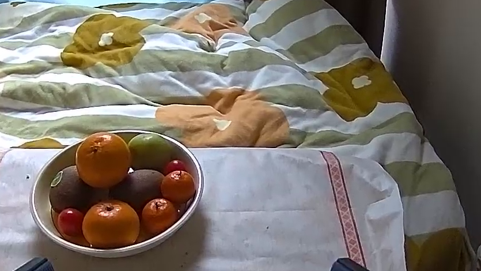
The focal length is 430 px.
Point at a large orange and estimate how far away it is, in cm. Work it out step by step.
Position in the image: (102, 158)
Edges: (75, 161), (131, 161)
Size in the image = 131 - 75 = 56 px
Real size: about 6.2 cm
Depth = focal length * real size / size in the image = 430 * 6.2 / 56 = 47.6 cm
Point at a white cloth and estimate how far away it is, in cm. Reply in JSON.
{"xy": [241, 267], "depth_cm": 43.2}
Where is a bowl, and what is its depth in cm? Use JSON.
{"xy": [45, 221], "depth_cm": 45.5}
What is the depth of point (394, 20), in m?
1.349
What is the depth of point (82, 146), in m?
0.460
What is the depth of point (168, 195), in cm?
46.7
